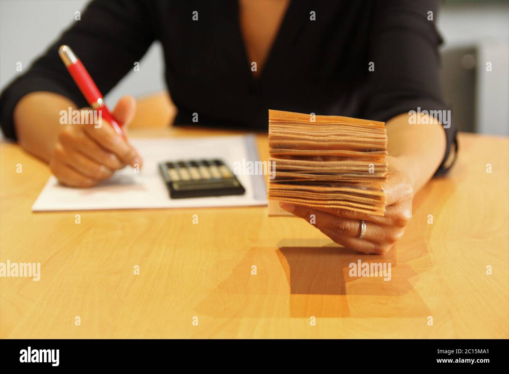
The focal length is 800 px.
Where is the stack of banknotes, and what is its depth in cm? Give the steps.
Position in the image: (326, 162)
Edges: (269, 150), (385, 174)
Size in pixels = sqrt((385 - 269)**2 + (174 - 150)**2) = 118 px
Physical size ~ 10.1 cm
Distance from the camera = focal length * physical size / size in pixels = 800 * 10.1 / 118 = 68.5 cm
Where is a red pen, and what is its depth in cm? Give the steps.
Position in the image: (87, 86)
Edges: (60, 45), (123, 137)
Size in pixels = sqrt((123 - 60)**2 + (137 - 45)**2) = 112 px
Physical size ~ 12.7 cm
Distance from the camera = focal length * physical size / size in pixels = 800 * 12.7 / 112 = 90.7 cm
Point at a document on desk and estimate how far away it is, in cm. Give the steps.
Position in the image: (152, 181)
Edges: (32, 205), (258, 159)
Size in pixels = sqrt((258 - 32)**2 + (205 - 159)**2) = 231 px
Physical size ~ 26.6 cm
Distance from the camera = focal length * physical size / size in pixels = 800 * 26.6 / 231 = 92.1 cm
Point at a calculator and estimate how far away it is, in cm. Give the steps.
Position in the image: (199, 179)
Edges: (161, 174), (241, 184)
Size in pixels = sqrt((241 - 161)**2 + (184 - 174)**2) = 81 px
Physical size ~ 9.2 cm
Distance from the camera = focal length * physical size / size in pixels = 800 * 9.2 / 81 = 90.9 cm
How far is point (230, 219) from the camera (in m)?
0.84
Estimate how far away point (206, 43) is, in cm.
120.5
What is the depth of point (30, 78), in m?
1.15
